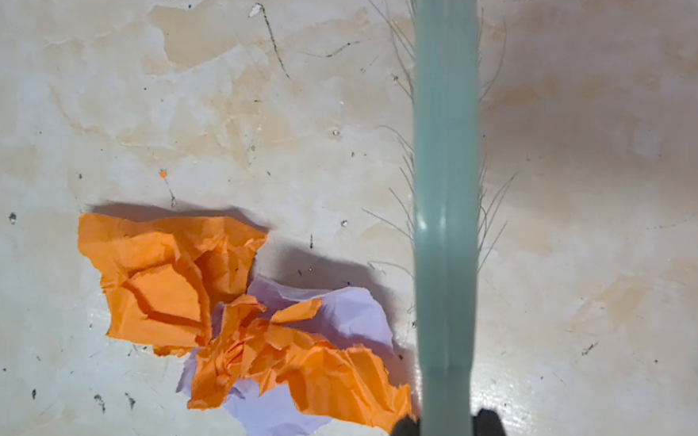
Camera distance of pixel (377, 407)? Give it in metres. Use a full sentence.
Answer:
The distance between the lens and pixel (377, 407) is 0.257 m.
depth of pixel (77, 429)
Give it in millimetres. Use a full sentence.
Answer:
The depth of pixel (77, 429) is 291 mm.
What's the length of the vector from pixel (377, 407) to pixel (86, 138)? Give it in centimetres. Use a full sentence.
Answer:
The direct distance between pixel (377, 407) and pixel (86, 138) works out to 17.8 cm.
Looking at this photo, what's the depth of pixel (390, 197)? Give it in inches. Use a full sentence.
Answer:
In this image, the depth of pixel (390, 197) is roughly 9.9 in.
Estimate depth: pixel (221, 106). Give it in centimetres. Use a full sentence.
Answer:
Pixel (221, 106) appears at a camera distance of 25.9 cm.
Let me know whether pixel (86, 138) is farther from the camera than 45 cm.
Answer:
No
